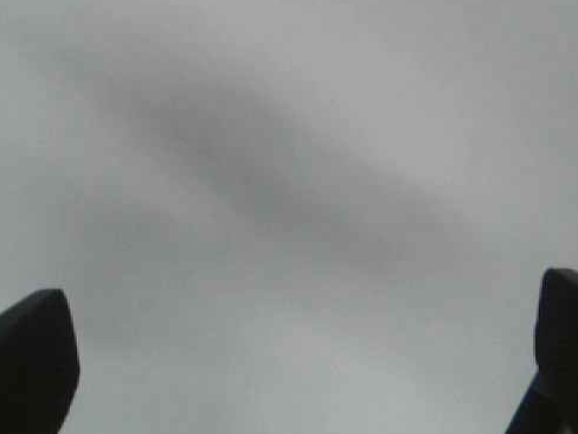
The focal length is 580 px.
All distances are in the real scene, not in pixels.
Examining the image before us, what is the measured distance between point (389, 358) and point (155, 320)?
98 millimetres

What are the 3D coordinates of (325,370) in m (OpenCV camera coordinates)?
(0.015, 0.063, 0.248)

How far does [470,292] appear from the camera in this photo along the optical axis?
0.257 meters

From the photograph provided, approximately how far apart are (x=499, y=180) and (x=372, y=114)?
0.213ft

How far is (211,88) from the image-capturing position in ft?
0.837

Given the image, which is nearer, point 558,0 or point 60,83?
point 60,83

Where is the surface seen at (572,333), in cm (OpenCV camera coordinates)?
(5.2, 2.1, 10.8)

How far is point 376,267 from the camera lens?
0.833 ft

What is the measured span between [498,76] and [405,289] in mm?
108

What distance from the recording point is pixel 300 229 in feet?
0.828

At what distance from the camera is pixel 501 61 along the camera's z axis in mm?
268

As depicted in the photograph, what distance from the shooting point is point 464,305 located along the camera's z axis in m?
0.256

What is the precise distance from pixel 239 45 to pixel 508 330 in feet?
0.565

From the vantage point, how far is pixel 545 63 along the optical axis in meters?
0.270

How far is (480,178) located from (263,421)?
0.458 ft

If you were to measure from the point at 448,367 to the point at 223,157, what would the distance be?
13.2 centimetres

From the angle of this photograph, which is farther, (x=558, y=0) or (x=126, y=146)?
(x=558, y=0)

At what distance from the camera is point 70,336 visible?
12.2 cm

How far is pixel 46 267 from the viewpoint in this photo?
0.241 meters

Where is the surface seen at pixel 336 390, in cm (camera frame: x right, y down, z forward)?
(2.0, 7.1, 24.7)
